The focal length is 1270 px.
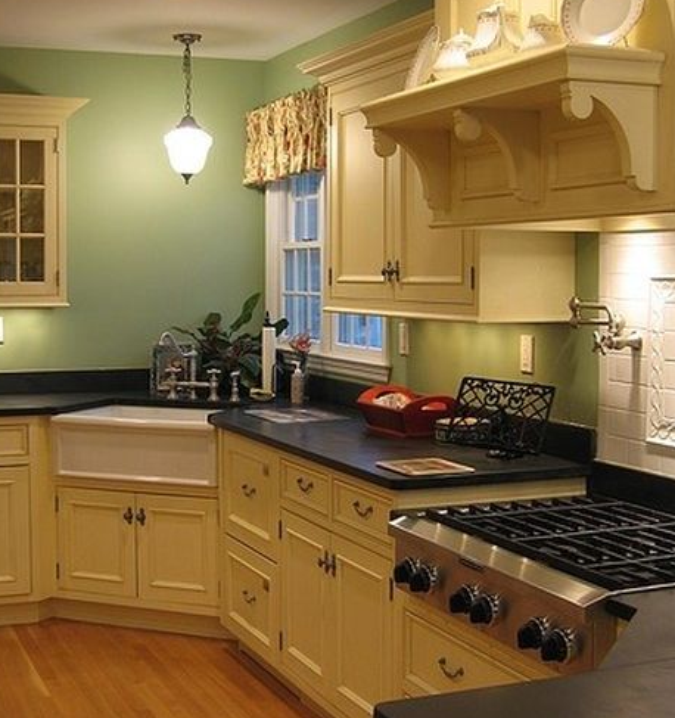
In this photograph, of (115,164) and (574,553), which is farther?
(115,164)

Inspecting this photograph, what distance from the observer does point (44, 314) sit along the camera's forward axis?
19.0ft

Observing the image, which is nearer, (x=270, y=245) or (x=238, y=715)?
(x=238, y=715)

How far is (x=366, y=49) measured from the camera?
4.13 metres

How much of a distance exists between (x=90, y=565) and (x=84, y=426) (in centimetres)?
57

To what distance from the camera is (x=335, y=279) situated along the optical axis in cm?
449

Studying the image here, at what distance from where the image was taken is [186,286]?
603 centimetres

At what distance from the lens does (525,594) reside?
2663 millimetres

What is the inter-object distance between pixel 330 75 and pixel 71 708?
233cm

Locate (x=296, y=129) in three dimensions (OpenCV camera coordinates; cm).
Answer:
(-17, -98, 539)

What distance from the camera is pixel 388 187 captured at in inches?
162

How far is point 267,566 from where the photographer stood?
14.5 feet

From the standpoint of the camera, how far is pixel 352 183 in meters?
4.36

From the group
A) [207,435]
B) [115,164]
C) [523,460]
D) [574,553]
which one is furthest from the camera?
[115,164]

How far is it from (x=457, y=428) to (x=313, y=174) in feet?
6.78

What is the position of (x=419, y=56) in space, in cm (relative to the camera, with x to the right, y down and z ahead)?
(22, -82, 345)

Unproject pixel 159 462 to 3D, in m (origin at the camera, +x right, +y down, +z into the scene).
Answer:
(-0.69, 0.40, 5.00)

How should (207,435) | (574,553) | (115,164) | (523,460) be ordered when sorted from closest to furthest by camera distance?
(574,553) < (523,460) < (207,435) < (115,164)

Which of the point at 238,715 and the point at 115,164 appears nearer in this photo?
the point at 238,715

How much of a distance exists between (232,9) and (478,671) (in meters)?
2.94

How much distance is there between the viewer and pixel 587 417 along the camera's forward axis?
11.7 ft

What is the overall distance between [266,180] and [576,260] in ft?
8.20

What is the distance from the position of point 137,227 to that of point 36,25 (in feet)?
3.50
